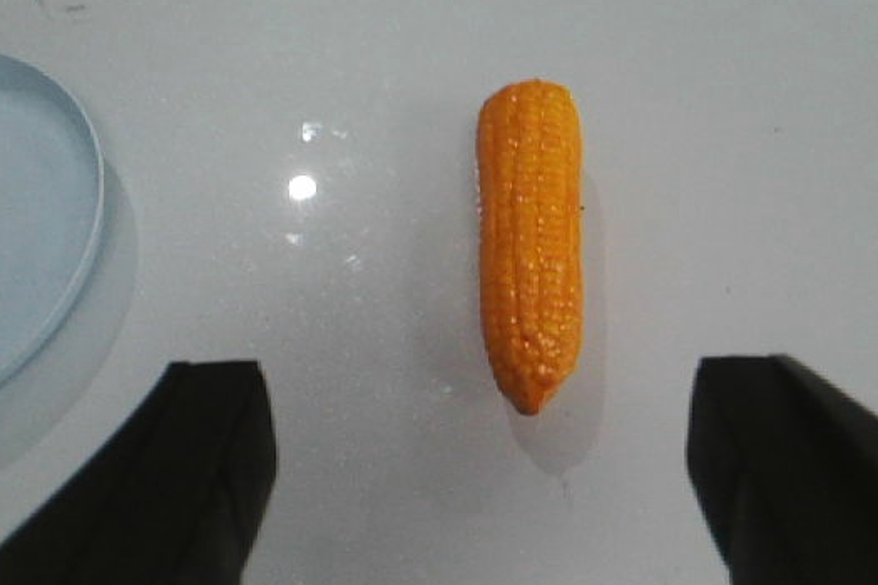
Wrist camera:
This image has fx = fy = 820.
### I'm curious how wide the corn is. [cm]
3.9 centimeters

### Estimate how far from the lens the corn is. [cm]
31.2 centimeters

